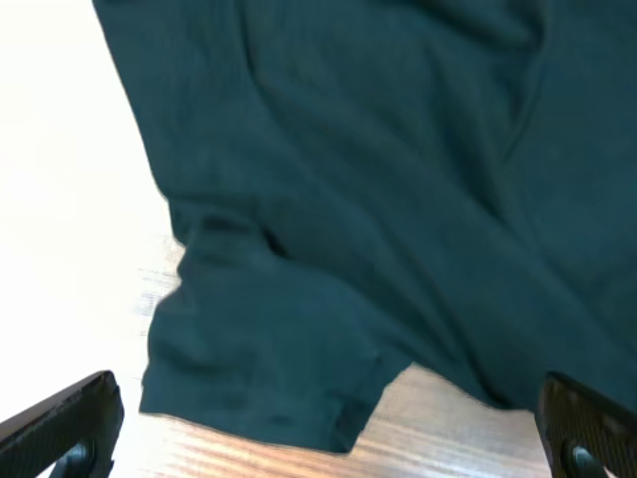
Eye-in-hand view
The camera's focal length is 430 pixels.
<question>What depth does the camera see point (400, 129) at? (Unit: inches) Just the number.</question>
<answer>11.5</answer>
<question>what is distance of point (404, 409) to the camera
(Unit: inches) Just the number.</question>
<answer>11.7</answer>
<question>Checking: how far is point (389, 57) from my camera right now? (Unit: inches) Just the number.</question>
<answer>11.4</answer>
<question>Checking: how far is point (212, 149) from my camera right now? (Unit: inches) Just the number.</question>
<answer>10.8</answer>
